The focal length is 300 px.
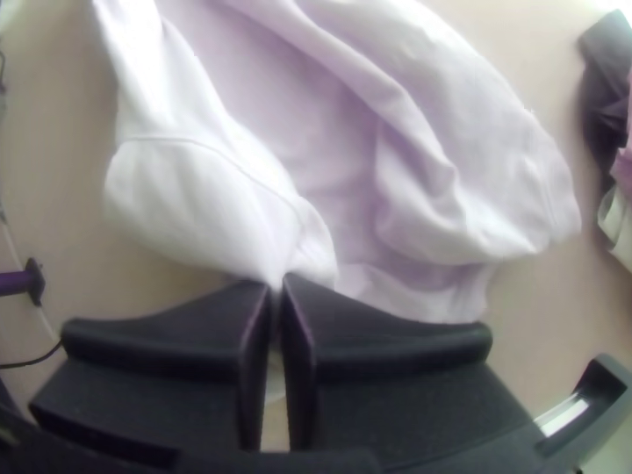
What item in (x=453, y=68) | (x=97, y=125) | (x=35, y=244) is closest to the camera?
(x=453, y=68)

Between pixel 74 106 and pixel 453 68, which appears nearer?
pixel 453 68

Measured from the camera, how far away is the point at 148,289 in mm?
227

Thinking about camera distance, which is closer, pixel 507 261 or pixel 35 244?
pixel 507 261

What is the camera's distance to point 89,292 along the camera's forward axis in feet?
0.786

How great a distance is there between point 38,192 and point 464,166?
434 mm

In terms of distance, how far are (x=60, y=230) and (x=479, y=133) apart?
394mm

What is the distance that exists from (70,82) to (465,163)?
1.330 feet

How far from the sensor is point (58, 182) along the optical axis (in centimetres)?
23.9

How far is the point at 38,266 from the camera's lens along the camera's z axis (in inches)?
9.99

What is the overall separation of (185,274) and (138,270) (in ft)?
0.167

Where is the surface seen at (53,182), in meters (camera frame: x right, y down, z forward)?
(-0.295, -0.053, 0.240)

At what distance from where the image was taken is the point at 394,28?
151mm

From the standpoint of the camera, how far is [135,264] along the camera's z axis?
227 mm

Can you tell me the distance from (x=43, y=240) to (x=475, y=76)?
1.475 ft

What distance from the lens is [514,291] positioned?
18.8 centimetres

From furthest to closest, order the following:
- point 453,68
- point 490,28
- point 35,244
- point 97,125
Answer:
point 35,244 > point 97,125 > point 490,28 > point 453,68

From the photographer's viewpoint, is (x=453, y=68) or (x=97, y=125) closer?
(x=453, y=68)

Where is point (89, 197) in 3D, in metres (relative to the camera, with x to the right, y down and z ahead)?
(-0.220, -0.033, 0.232)

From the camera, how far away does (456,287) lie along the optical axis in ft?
0.582

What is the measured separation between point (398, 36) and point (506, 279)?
0.596ft

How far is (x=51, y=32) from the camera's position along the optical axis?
235 millimetres

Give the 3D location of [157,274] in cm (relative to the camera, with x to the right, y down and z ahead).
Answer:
(-12.9, 3.4, 22.4)
